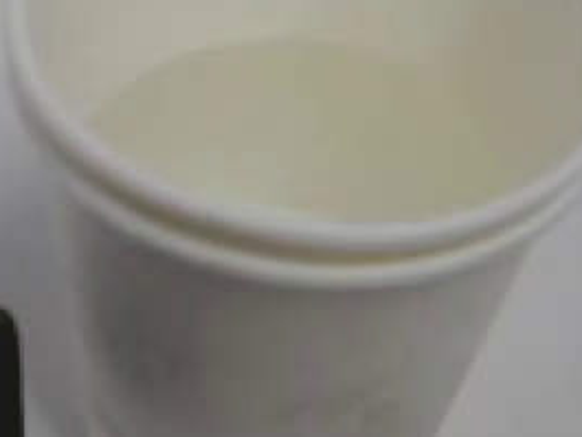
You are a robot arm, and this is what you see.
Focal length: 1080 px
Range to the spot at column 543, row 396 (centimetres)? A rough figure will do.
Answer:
20 cm
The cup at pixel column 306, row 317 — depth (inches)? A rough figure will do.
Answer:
4 in
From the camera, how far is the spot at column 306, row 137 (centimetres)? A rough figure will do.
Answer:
17 cm
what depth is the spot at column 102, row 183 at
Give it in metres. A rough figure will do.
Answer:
0.10 m
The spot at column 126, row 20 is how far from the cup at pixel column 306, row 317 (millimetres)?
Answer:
57 mm
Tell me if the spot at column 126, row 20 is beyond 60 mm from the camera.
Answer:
Yes
